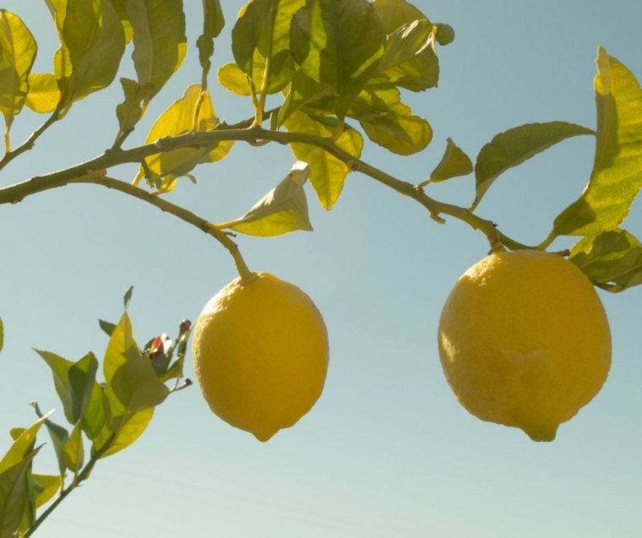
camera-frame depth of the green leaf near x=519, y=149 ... 21 inches
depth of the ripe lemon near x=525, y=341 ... 19 inches
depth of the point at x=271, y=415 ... 21 inches
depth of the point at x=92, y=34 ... 21 inches
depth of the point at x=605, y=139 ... 20 inches
